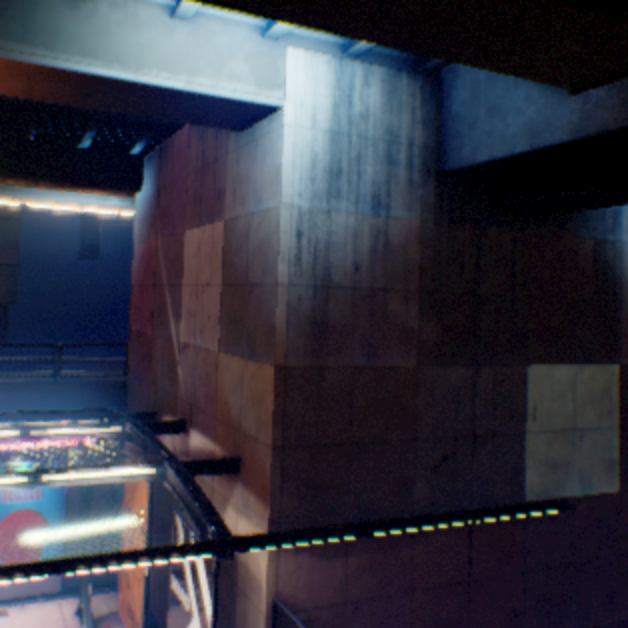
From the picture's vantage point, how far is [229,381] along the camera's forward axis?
45.6 feet

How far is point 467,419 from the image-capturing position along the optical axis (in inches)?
557

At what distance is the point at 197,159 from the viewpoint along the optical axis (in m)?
16.4

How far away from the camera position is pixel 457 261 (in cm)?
1389

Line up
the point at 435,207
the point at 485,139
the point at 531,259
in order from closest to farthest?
the point at 485,139 < the point at 435,207 < the point at 531,259

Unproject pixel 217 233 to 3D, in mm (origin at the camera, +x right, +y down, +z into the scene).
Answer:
(-2328, -1954, 14857)

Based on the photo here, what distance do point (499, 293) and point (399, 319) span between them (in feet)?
8.88

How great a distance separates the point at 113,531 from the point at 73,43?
1755cm

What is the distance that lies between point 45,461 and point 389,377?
1359 centimetres

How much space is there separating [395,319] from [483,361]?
8.09 feet

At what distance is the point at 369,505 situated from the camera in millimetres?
13018

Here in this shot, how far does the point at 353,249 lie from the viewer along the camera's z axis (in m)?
12.6

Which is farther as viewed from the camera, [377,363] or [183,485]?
[377,363]

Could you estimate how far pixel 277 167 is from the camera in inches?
474

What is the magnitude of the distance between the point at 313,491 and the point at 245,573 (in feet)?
7.31

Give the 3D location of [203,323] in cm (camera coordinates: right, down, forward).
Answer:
(-276, 17, 1553)

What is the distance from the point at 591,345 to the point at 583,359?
0.42 m

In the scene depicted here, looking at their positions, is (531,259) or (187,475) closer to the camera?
(187,475)

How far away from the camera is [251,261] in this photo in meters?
13.0

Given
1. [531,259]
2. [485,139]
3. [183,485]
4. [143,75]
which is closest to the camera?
[143,75]

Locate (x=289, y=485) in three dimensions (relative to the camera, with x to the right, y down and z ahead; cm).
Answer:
(-52, 312, 1215)

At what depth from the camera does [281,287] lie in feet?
39.1

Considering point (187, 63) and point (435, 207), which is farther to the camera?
point (435, 207)
